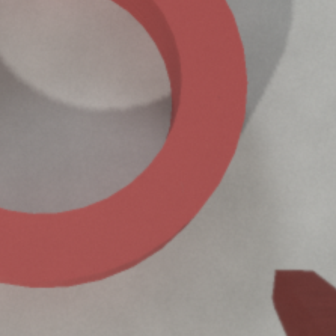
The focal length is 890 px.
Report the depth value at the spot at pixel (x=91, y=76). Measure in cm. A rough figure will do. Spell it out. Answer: twenty-seven centimetres
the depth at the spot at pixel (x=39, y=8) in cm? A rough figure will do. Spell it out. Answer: twenty-seven centimetres
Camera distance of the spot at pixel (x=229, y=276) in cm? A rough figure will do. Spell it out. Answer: twenty-six centimetres
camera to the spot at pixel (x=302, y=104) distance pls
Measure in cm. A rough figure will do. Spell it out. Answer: twenty-seven centimetres
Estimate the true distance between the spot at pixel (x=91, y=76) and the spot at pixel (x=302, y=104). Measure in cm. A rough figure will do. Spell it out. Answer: six centimetres
